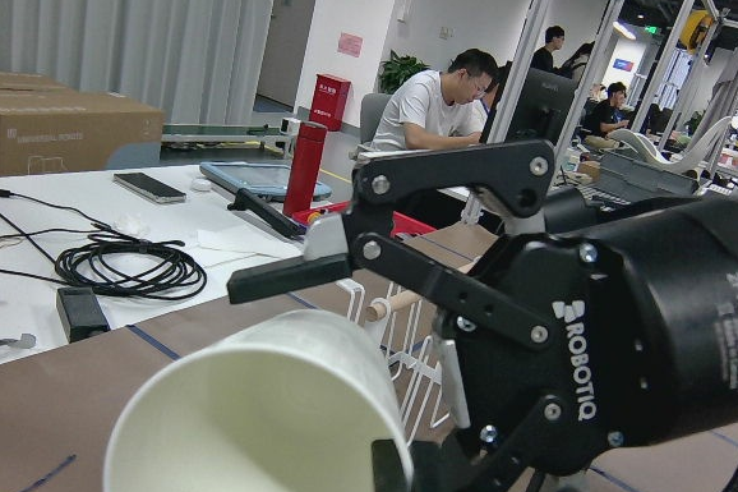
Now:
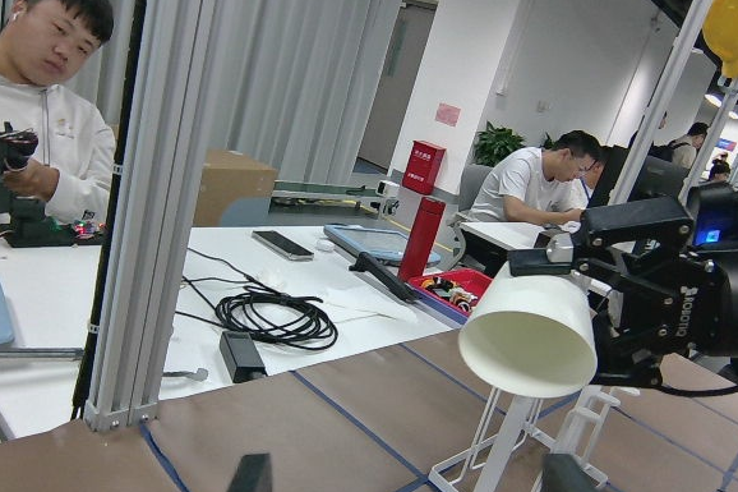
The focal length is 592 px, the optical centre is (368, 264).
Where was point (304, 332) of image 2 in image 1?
[164, 281]
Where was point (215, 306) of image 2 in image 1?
[55, 260]
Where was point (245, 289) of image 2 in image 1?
[92, 238]
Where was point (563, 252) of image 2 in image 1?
moved
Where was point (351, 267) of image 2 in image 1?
[230, 206]
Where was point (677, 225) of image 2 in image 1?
moved
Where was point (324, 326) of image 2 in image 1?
[190, 271]
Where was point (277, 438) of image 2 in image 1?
[97, 406]
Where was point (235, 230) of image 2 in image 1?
[94, 175]
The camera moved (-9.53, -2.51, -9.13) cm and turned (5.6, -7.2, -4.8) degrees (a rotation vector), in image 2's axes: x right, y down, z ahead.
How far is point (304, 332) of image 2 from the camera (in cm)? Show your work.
Same point in image 1: (164, 281)
Lens distortion: small
Without the rotation = (164, 281) rotated by (-5.6, 7.2, 4.8) degrees = (240, 324)
Disparity in x = 240 - 304 = -64 px
Pixels from centre = 240 - 368 = -128 px
Depth = (focal length * move right - pixels from centre * move ahead) / disparity = (592 * (-9.53) - (-128) * (-9.13)) / (-64) = (-5641.76 - 1168.64) / (-64) = -6810.4 / (-64) = 106.4 cm
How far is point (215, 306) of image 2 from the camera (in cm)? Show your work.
Same point in image 1: (55, 260)
Lens distortion: small
Without the rotation = (55, 260) rotated by (-5.6, 7.2, 4.8) degrees = (143, 295)
Disparity in x = 143 - 215 = -72 px
Pixels from centre = 143 - 368 = -225 px
Depth = (focal length * move right - pixels from centre * move ahead) / disparity = (592 * (-9.53) - (-225) * (-9.13)) / (-72) = (-5641.76 - 2054.25) / (-72) = -7696.01 / (-72) = 106.9 cm
